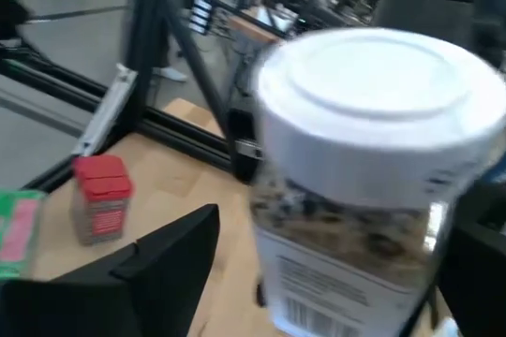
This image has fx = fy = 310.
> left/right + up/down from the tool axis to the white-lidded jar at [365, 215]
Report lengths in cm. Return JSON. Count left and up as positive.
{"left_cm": -0.4, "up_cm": 2.5}
